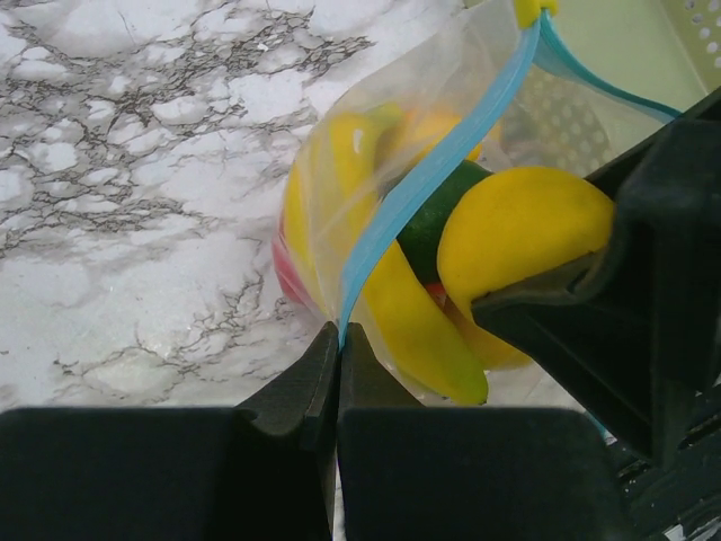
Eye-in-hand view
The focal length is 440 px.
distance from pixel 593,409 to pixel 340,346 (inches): 3.4
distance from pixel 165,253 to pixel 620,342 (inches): 11.4
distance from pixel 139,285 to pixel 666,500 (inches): 17.3
